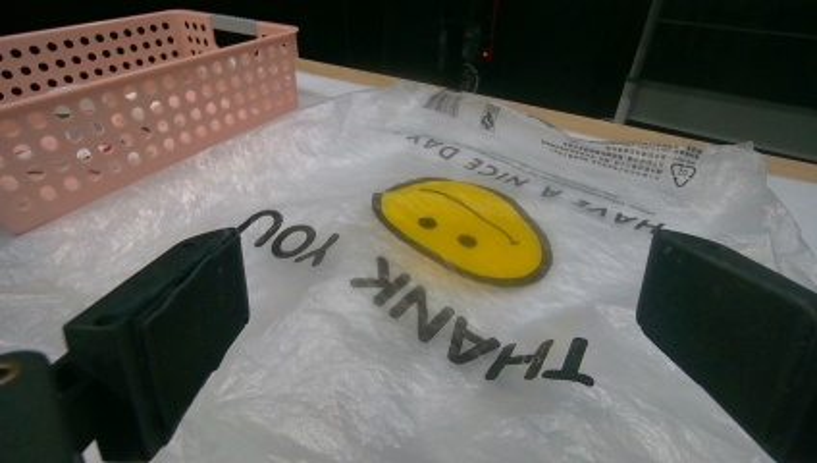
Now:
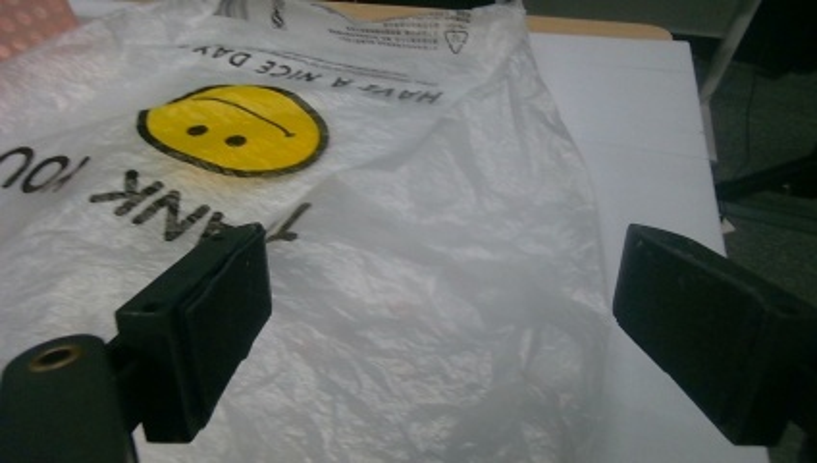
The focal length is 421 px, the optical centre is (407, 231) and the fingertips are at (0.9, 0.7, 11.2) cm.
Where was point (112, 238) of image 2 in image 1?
[376, 329]
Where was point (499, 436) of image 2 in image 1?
out of view
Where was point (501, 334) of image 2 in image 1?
out of view
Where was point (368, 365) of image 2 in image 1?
out of view
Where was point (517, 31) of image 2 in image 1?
[754, 177]
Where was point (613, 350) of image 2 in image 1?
out of view
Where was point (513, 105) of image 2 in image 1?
[776, 261]
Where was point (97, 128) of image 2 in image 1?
[338, 204]
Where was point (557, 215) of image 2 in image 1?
out of view
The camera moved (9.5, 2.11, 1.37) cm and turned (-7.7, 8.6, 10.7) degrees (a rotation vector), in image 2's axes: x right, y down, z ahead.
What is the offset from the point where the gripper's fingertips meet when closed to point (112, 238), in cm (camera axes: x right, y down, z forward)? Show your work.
In image 1: (376, 329)
Lens distortion: small
Without the rotation = (376, 329) rotated by (7.7, -8.6, -10.7) degrees = (327, 282)
Disparity in x = 327 − 112 = 215 px
Pixels from centre = 327 − 407 = -80 px
Depth = (focal length × move right − pixels from centre × move ahead) ÷ disparity = (421 × 9.5 − (-80) × 1.37) ÷ 215 = (3999.5 − (-109.6)) ÷ 215 = 4109.1 ÷ 215 = 19.1 cm
Right of the camera = (x − centre x) × depth ÷ focal length = (112 − 407) × 19.1 ÷ 421 = -13.4 cm
Down from the camera = (y − centre y) × depth ÷ focal length = (238 − 231) × 19.1 ÷ 421 = 0.3 cm
Offset = (right, down, depth) − fingertips = (-13.4, 0.3, 19.1) − (0.9, 0.7, 11.2) = (-14.3, -0.4, 7.9) cm
Would closing now pinch that exact spot? no
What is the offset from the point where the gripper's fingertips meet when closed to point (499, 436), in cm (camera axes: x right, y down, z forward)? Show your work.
In image 1: out of view, so can't triangulate
Depth by eye ≈ 13.3 cm
Right of the camera = (x − centre x) × depth ÷ focal length = (499 − 407) × 13.3 ÷ 421 = 2.9 cm
Down from the camera = (y − centre y) × depth ÷ focal length = (436 − 231) × 13.3 ÷ 421 = 6.5 cm
Offset = (right, down, depth) − fingertips = (2.9, 6.5, 13.3) − (0.9, 0.7, 11.2) = (2.0, 5.8, 2.1) cm
Would closing now pinch that exact spot? no
